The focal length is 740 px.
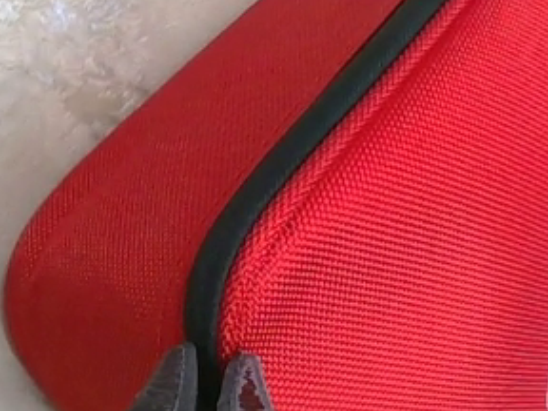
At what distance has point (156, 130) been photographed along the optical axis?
20.4cm

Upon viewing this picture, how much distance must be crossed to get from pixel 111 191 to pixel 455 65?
0.091 meters

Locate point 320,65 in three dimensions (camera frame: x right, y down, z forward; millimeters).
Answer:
(12, -35, 188)

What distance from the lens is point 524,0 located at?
20.6cm

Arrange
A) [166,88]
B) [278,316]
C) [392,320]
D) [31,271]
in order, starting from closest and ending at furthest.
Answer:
[278,316] → [392,320] → [31,271] → [166,88]

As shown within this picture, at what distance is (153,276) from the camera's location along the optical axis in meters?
0.158

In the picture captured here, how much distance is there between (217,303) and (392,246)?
48 millimetres

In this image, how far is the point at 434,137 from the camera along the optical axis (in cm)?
17.9

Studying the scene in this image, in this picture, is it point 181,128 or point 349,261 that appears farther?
point 181,128

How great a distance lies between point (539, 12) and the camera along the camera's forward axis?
21.1 centimetres

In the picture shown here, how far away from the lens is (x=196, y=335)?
0.141 metres

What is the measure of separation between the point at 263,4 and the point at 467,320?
0.436ft

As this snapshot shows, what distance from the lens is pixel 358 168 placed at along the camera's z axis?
16.2 centimetres

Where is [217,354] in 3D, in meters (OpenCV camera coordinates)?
(-0.011, 0.028, 0.139)

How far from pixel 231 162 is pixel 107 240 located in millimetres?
35

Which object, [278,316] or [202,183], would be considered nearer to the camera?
[278,316]

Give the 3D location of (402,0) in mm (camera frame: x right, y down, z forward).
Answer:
(32, -52, 191)

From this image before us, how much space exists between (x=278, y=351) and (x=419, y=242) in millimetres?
48

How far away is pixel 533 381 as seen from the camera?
0.215m

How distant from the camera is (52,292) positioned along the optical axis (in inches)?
7.16

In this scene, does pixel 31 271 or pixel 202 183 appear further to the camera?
pixel 31 271

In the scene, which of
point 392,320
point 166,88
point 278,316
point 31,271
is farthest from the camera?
point 166,88

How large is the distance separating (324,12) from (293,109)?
0.172ft
